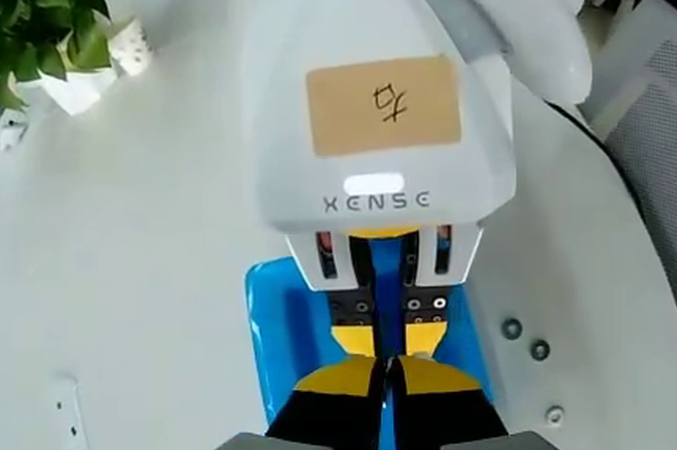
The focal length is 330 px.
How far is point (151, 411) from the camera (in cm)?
18.0
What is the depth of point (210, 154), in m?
0.28
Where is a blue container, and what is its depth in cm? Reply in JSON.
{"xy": [288, 315], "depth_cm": 21.4}
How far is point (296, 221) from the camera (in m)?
0.06
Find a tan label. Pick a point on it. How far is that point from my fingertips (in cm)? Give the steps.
Where the fingertips would meet: at (393, 363), depth ≈ 11.6 cm
Tan label: at (394, 103), depth ≈ 5.3 cm
Forward = object depth - fingertip depth = 5.3 - 11.6 = -6.3 cm
Right of the fingertips ≈ -0.2 cm
Down from the fingertips ≈ -7.6 cm
Distance = sqrt(forward^2 + right^2 + down^2) = sqrt((-6.3)^2 + (-0.2)^2 + (-7.6)^2) = 9.9 cm
